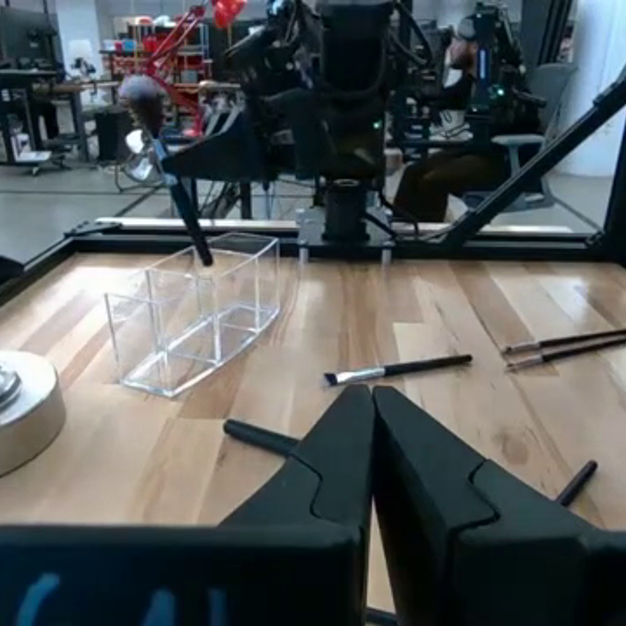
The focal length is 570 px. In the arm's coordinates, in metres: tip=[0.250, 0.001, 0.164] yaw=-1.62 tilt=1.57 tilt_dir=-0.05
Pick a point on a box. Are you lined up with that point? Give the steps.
Box: pixel (193, 313)
Where the gripper would land if lowered vertically: below the picture
Offset right in the picture ~ -0.136 m
Offset up in the picture ~ 0.402 m
Picture right, in the arm's axes = (cos(yaw), sin(yaw)) = (cos(-1.62), sin(-1.62)) = (-0.049, -0.999)
Picture up, in the arm's axes = (-sin(yaw), cos(yaw)) = (0.999, -0.049)
Move = offset right * picture right + offset up * picture up = -0.136 * (-0.049, -0.999) + 0.402 * (0.999, -0.049) = (0.408, 0.116) m
Target = tip + move = (0.250, 0.001) + (0.408, 0.116) = (0.658, 0.117) m
Length of the move = sqrt(0.408**2 + 0.116**2) = 0.424 m
Lined up (within 0.02 m)? 0.424 >= 0.02, so no
